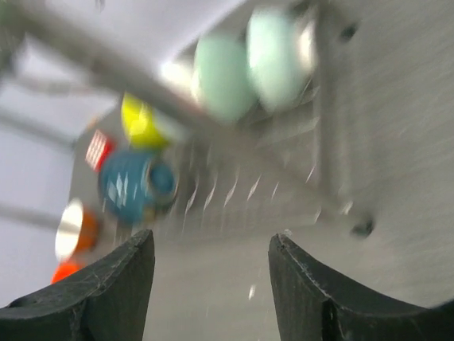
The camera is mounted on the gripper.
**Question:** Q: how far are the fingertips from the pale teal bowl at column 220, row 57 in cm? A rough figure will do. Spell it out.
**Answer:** Thirty centimetres.

